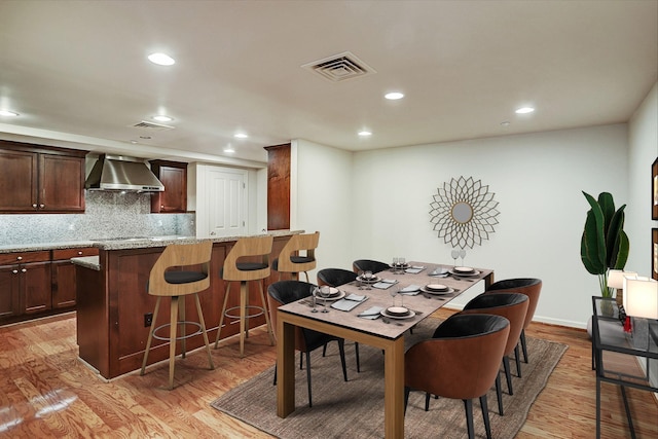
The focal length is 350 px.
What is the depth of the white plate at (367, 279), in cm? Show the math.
Opposite edges: (355, 279), (380, 279)
Actual span ≈ 21.2 cm
Apparent span = 380 - 355 = 25 px
Depth = focal length * actual span / apparent span = 350 * 21.2 / 25 = 296.8 cm
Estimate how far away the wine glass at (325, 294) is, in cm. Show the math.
Opposite edges: (324, 285), (324, 312)
Actual span ≈ 19.7 cm
Apparent span = 312 - 285 = 27 px
Depth = focal length * actual span / apparent span = 350 * 19.7 / 27 = 255.4 cm
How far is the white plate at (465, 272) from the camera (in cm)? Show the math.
Opposite edges: (450, 271), (480, 273)
Actual span ≈ 29.2 cm
Apparent span = sqrt((480 - 450)^2 + (273 - 271)^2) = 30 px
Depth = focal length * actual span / apparent span = 350 * 29.2 / 30 = 340.7 cm
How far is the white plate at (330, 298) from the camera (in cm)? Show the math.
Opposite edges: (315, 297), (344, 296)
Actual span ≈ 21.5 cm
Apparent span = sqrt((344 - 315)^2 + (297 - 296)^2) = 29 px
Depth = focal length * actual span / apparent span = 350 * 21.5 / 29 = 259.5 cm
